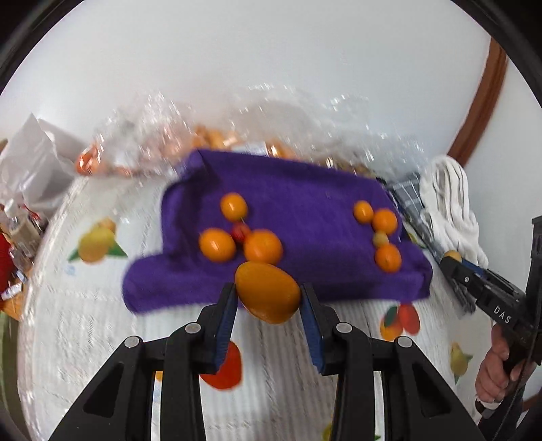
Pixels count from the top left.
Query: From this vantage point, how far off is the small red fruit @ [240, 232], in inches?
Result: Approx. 8.7 in.
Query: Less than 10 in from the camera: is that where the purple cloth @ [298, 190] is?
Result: No.
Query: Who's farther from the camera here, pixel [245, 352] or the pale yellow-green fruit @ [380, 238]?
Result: The pale yellow-green fruit @ [380, 238].
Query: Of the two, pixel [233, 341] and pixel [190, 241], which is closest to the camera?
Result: Pixel [233, 341].
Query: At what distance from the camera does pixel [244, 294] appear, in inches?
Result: Approx. 4.3 in.
